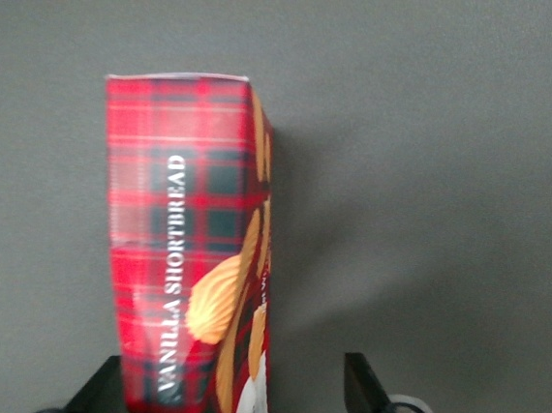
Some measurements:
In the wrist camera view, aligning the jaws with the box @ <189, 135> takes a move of 7 mm to the left and 88 mm up.
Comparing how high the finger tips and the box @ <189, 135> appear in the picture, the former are lower.
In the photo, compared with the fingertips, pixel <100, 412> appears lower.
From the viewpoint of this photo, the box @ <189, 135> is 95 mm away.
